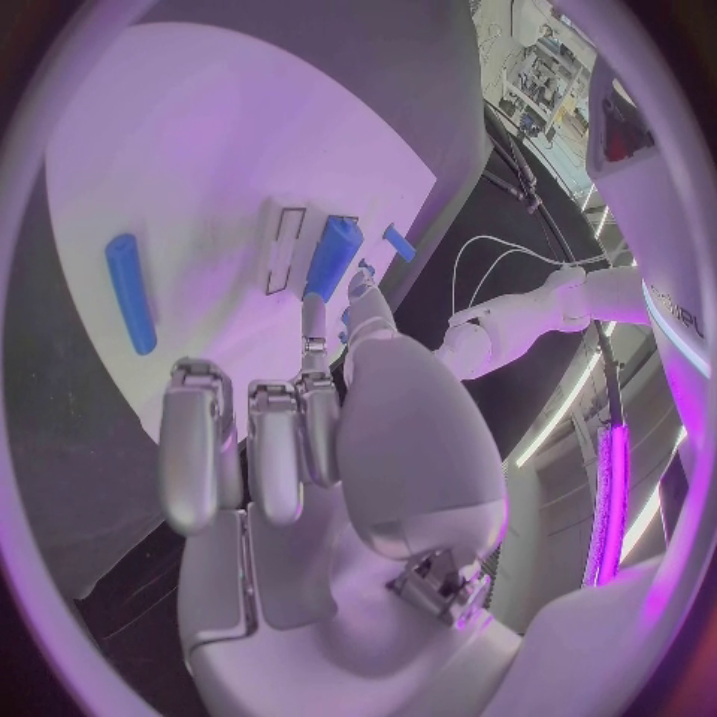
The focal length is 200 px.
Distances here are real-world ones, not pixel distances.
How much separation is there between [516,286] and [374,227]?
64.8 centimetres

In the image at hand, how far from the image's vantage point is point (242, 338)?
0.535 feet

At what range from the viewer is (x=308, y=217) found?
11.9 centimetres

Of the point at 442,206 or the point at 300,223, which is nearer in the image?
the point at 300,223

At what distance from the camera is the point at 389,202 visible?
0.204 m

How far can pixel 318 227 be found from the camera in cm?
13.0

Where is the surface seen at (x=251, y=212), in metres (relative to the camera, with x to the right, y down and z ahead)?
(-0.058, -0.067, 0.097)

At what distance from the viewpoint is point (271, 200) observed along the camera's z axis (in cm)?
10.2

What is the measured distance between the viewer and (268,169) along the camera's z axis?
0.086 m

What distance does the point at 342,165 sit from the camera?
122 millimetres

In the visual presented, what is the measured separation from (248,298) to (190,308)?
0.153 feet

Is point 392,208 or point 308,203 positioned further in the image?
point 392,208

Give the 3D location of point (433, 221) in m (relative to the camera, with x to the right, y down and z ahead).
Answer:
(0.189, -0.250, 0.403)

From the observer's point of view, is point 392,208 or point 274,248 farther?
point 392,208

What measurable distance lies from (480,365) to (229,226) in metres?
0.392

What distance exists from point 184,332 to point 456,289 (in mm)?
793

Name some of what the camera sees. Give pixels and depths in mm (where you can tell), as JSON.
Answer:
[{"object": "loose blue cylinder", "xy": [132, 292]}, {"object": "board", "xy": [196, 166], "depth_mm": 57}, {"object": "short blue peg", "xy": [399, 244], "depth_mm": 227}]

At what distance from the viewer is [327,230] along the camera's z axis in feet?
0.431
